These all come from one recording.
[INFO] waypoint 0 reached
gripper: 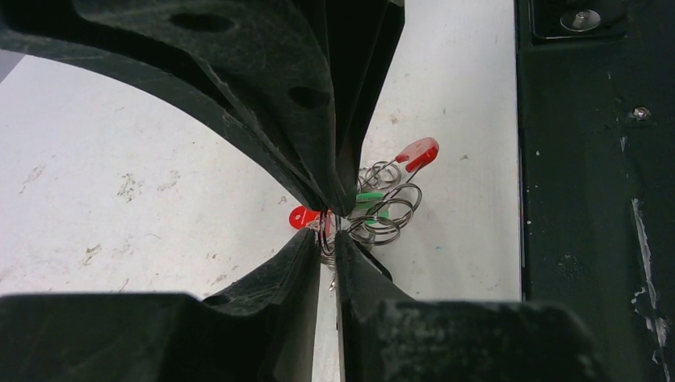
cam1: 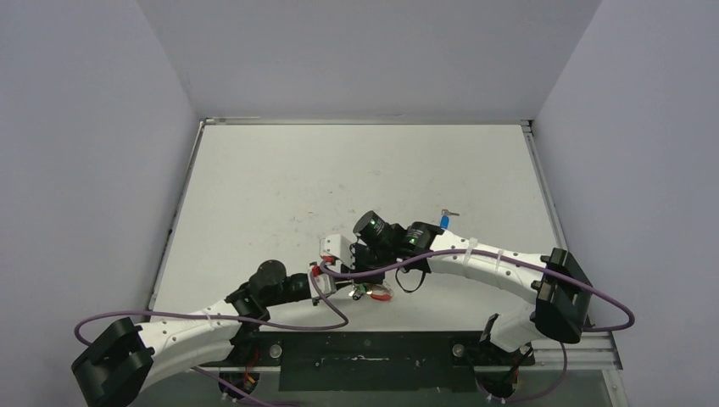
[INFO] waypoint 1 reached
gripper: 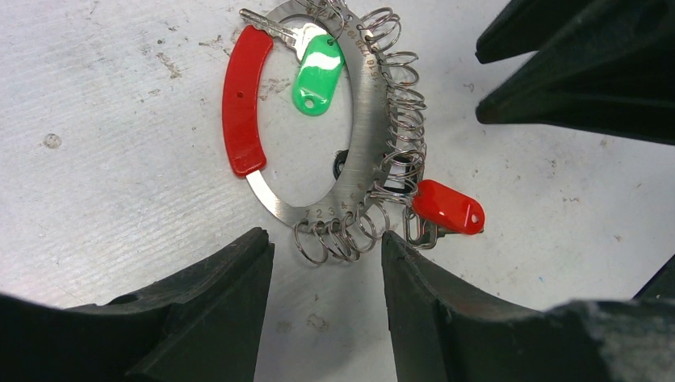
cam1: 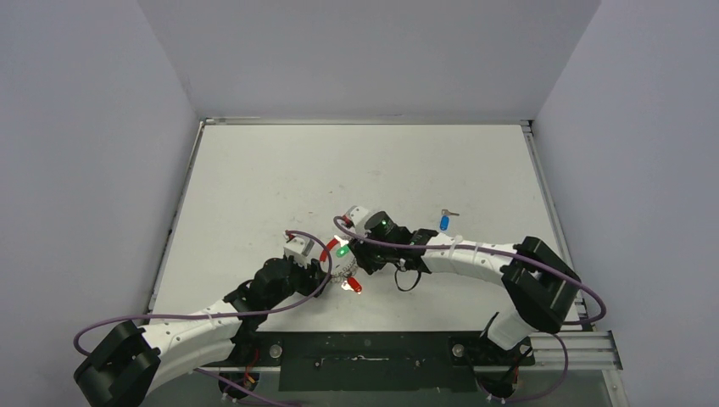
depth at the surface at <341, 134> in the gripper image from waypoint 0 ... 10.9 cm
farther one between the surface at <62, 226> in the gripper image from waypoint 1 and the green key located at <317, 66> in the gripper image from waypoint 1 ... the green key located at <317, 66> in the gripper image from waypoint 1
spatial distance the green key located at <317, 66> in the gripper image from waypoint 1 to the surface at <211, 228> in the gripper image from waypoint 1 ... 10.3 cm
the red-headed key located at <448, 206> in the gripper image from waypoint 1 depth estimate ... 19.6 cm
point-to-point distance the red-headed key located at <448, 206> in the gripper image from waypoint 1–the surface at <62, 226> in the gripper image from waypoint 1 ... 18.6 cm
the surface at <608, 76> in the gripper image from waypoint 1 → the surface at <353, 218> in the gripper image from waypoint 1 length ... 12.0 cm
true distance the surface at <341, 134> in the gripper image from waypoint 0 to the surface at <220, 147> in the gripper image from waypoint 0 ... 26.0 cm
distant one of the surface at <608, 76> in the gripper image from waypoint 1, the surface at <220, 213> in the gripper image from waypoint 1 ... the surface at <220, 213> in the gripper image from waypoint 1
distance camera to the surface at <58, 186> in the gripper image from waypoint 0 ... 37.1 cm
